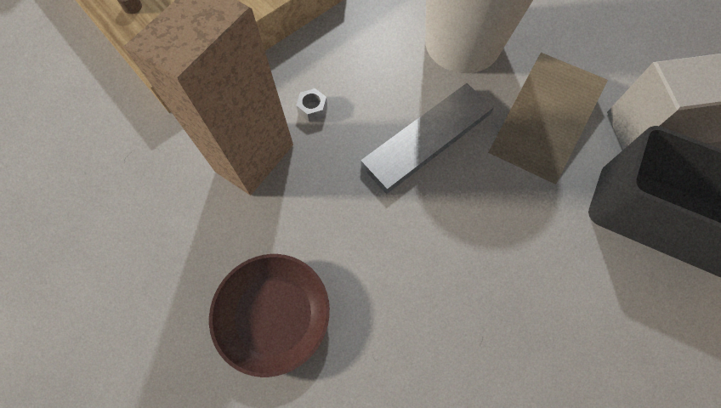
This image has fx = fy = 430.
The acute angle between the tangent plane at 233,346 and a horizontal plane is 41 deg.
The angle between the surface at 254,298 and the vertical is 90 deg.
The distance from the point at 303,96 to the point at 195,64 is 130 millimetres.
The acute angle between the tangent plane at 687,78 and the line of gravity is 90 deg.
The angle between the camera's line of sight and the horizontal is 68 deg.
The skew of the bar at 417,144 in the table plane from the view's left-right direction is 39 deg.
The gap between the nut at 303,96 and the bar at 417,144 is 47 millimetres.
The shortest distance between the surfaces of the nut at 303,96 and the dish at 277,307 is 102 millimetres.
